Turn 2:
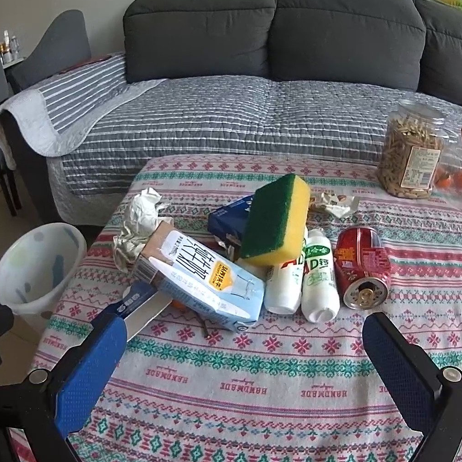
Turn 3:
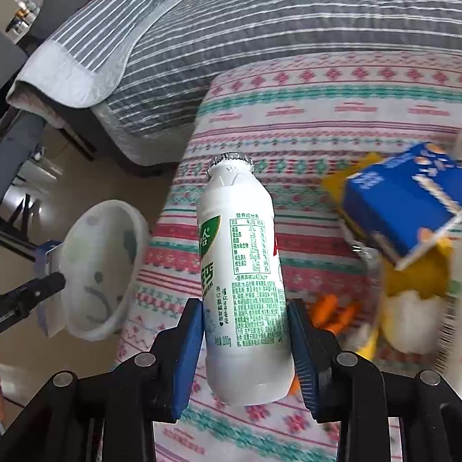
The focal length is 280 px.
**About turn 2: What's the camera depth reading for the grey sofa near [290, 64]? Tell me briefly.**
The grey sofa near [290, 64] lies at roughly 83.0cm from the camera.

